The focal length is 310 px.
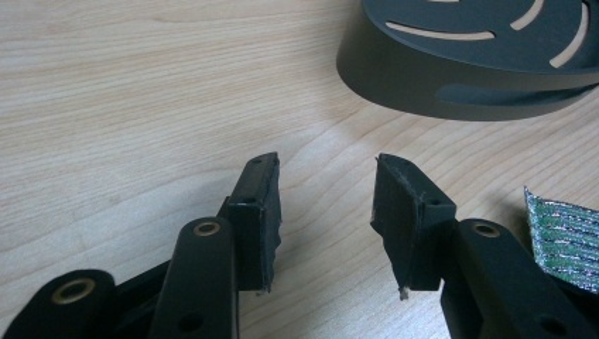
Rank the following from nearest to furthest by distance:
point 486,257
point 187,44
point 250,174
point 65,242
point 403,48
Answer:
point 486,257 < point 250,174 < point 65,242 < point 403,48 < point 187,44

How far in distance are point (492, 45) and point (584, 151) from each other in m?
0.089

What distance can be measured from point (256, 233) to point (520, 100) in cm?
18.0

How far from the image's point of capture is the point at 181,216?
0.123 m

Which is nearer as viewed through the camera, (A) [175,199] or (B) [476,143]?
(A) [175,199]

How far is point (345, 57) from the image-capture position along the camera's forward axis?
166mm

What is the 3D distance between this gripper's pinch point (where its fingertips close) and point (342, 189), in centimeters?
3.0

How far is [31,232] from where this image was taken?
4.37 inches

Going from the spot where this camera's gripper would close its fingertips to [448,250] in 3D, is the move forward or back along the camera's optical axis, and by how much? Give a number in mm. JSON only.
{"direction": "back", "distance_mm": 40}

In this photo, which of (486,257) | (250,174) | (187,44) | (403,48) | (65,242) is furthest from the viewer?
(187,44)

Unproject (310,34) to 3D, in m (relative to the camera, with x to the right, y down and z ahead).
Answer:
(0.006, -0.082, 0.185)

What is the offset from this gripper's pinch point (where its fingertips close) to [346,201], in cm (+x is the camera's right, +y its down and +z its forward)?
(1.2, 0.7, 2.6)

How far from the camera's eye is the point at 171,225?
12.1 centimetres

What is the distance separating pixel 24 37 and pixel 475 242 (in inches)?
8.07

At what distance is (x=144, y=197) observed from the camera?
124mm

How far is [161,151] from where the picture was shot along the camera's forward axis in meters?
0.134

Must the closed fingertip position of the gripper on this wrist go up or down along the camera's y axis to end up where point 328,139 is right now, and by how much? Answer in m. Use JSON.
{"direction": "up", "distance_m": 0.023}

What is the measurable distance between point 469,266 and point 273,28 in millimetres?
166

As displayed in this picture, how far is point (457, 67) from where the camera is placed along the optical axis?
0.454 feet

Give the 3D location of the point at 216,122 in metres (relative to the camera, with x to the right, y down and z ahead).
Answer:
(-0.039, -0.023, 0.146)

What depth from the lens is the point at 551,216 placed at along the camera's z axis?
0.463 ft

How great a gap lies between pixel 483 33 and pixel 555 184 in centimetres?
11.8

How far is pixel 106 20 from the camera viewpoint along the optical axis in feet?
0.530

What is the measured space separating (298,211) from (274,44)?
100mm

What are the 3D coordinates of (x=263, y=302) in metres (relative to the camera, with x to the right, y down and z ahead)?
(-0.014, 0.050, 0.115)

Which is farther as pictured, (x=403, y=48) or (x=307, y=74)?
(x=307, y=74)

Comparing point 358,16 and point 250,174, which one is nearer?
point 250,174
